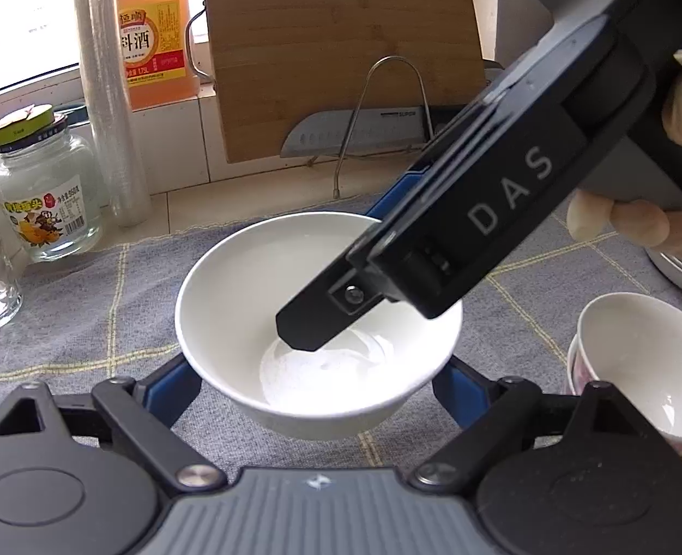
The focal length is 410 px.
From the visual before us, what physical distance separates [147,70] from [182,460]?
44.7 centimetres

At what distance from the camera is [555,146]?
0.066 m

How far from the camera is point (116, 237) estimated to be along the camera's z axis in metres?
0.379

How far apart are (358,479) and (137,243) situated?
1.215 feet

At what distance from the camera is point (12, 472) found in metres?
0.046

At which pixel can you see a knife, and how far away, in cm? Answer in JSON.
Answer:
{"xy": [360, 134], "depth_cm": 42.8}

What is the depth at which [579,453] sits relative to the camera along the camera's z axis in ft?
0.197

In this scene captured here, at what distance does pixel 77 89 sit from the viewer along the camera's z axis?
0.428m

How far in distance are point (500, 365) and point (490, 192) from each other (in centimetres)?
21.3

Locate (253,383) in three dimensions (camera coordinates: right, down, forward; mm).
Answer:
(-36, 44, 163)

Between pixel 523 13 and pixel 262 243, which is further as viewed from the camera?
pixel 523 13

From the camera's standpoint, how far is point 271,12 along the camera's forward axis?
13.86 inches

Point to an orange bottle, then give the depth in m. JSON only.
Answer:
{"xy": [154, 7], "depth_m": 0.337}

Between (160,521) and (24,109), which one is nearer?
(160,521)

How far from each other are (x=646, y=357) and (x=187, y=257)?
1.229 feet

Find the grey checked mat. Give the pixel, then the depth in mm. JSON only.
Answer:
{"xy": [66, 324], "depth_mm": 274}

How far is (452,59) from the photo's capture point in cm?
45.6

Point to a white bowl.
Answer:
(268, 308)

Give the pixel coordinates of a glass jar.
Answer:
(44,188)

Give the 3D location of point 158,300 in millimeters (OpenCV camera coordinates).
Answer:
(-145, 19, 303)

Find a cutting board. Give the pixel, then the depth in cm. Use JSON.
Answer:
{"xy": [339, 40], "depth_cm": 39.1}

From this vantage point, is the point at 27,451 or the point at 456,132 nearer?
the point at 27,451

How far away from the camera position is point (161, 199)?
44.4cm
